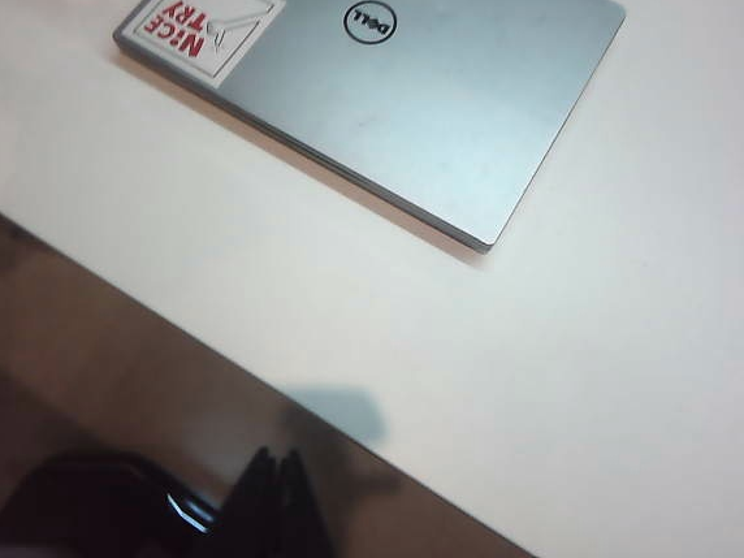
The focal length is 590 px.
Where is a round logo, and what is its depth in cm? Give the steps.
Pixel: (370, 21)
Endpoints: (344, 22), (396, 22)
Size in the image = 396 - 344 = 52 px
Actual size ≈ 3.9 cm
Distance from the camera = focal length * actual size / size in the image = 590 * 3.9 / 52 = 44.2 cm
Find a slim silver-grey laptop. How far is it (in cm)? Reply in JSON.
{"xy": [424, 63], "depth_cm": 43.5}
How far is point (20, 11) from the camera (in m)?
0.483
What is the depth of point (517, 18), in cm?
44.7
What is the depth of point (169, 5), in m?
0.457
